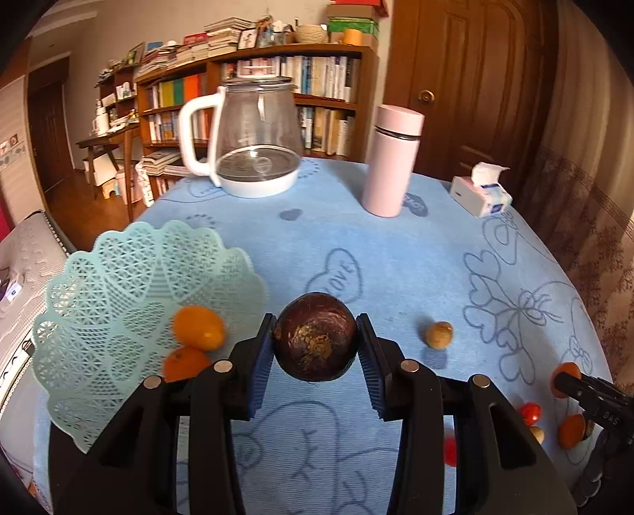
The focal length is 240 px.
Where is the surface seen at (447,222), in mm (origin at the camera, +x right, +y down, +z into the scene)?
(219, -61, 358)

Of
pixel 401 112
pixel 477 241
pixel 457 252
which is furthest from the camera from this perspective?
pixel 477 241

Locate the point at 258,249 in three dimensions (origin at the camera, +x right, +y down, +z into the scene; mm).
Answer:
(-64, -11, 272)

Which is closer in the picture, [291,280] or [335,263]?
[291,280]

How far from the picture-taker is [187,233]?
0.211 meters

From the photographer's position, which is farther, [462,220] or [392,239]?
[462,220]

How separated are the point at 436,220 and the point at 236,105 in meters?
0.354

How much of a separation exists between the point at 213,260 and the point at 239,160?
0.613 ft

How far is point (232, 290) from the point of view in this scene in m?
0.198

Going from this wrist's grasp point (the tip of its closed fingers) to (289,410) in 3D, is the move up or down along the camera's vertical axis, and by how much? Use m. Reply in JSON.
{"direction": "down", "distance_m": 0.075}

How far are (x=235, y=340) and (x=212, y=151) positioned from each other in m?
0.298

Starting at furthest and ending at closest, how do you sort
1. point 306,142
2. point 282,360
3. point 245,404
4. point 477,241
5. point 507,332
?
point 306,142 → point 477,241 → point 507,332 → point 282,360 → point 245,404

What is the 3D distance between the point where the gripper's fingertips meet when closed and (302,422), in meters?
0.084

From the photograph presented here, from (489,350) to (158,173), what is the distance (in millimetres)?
2001

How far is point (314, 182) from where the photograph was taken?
0.415 m

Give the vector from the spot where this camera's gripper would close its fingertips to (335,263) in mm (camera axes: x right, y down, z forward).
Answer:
(23, -30, 137)

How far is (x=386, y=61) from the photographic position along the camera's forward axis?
0.817m

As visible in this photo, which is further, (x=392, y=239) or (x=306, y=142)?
(x=306, y=142)

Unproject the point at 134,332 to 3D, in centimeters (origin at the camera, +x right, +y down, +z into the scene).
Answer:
(-16.4, 6.7, 17.0)

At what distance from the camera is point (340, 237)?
0.300 meters

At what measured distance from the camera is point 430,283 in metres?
0.257

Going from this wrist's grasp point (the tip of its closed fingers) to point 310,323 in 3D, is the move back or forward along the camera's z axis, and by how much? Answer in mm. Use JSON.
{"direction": "back", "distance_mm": 30}

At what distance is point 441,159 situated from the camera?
1.001 metres

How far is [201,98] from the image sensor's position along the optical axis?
0.268m

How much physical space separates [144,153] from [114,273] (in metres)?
1.889

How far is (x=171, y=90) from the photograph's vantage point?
1.127 metres

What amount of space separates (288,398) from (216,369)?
0.357 feet
